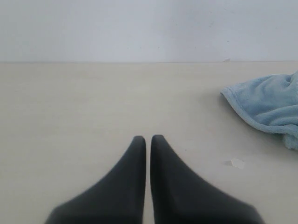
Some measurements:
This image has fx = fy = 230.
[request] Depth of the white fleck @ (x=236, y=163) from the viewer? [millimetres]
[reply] 357 millimetres.
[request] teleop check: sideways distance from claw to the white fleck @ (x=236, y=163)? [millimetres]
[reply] 136 millimetres to the right.
